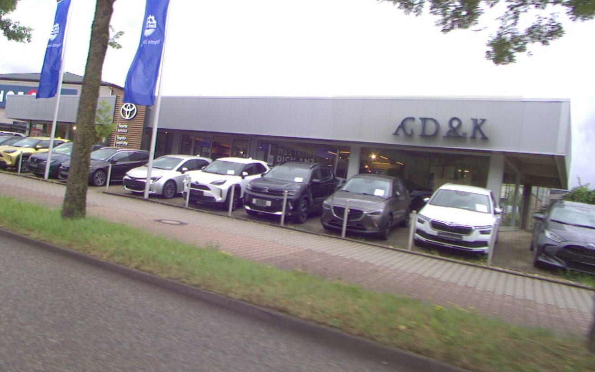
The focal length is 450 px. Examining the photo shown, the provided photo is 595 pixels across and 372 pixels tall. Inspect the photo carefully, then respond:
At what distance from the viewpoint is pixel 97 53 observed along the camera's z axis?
23.1 ft

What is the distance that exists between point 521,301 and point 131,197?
1113 cm

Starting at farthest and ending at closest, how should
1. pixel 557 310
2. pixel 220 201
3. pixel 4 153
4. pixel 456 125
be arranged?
pixel 4 153
pixel 456 125
pixel 220 201
pixel 557 310

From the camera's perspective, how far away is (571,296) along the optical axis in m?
8.40

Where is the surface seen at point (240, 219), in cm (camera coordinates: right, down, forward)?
(-159, 90, 1245)

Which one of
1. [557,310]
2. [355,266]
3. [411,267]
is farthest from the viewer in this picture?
[411,267]

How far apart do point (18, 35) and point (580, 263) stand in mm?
14245

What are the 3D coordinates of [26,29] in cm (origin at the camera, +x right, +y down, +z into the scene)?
(-753, -420, 1169)

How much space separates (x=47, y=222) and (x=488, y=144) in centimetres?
1259

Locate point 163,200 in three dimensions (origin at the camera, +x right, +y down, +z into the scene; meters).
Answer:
(-4.48, 0.49, 14.73)

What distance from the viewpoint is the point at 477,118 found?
1456cm

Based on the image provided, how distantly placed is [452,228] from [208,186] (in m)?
6.84

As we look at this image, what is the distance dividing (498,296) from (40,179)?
15.3 metres

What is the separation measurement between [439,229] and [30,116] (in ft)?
88.2

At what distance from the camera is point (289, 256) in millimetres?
8221

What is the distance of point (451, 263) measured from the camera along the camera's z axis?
1004 centimetres

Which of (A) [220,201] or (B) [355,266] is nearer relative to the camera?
(B) [355,266]

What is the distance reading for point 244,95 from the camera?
19.0 metres

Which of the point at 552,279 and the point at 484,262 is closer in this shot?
the point at 552,279

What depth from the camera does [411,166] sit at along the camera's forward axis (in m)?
25.8

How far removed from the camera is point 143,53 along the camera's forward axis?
1463 cm

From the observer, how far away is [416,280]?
781 centimetres
